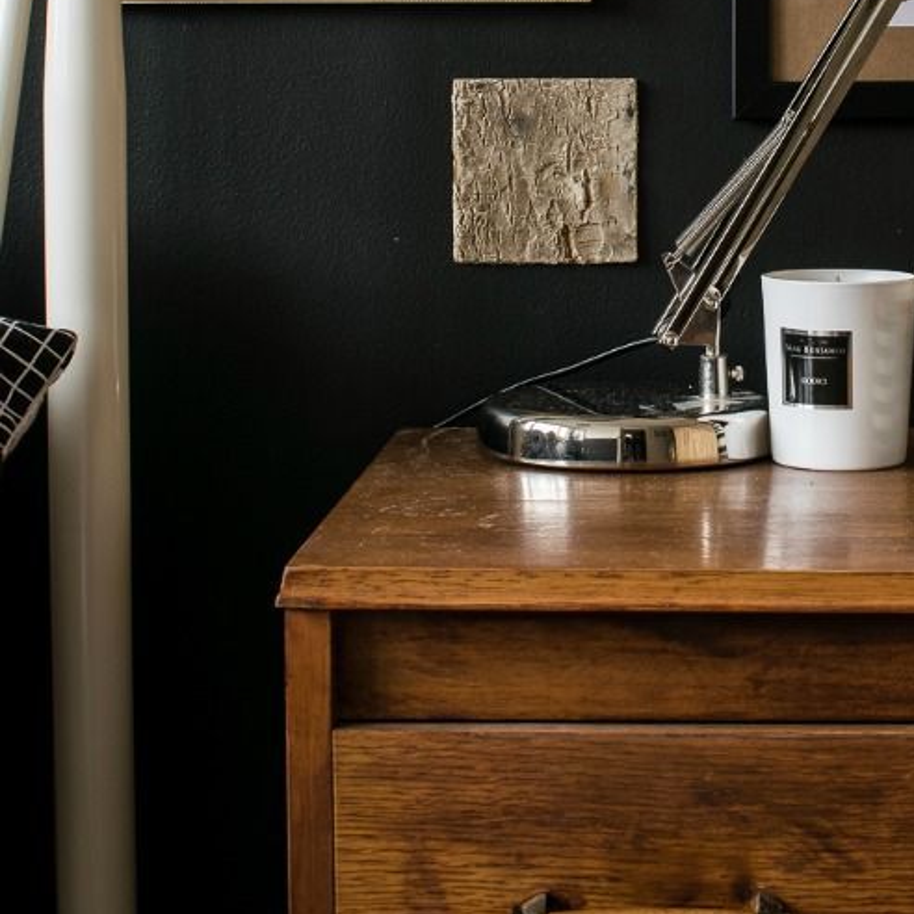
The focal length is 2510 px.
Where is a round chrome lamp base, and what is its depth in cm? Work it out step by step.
Position in the image: (625, 430)
Edges: (476, 426), (768, 433)
Size in the image = √((768 − 476)² + (433 − 426)²) = 292 px
Actual size ≈ 15.8 cm
Depth = focal length × actual size / size in the image = 2510 × 15.8 / 292 = 135.8 cm
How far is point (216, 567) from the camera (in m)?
1.501
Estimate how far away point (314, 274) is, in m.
1.509
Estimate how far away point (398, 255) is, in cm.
150.7
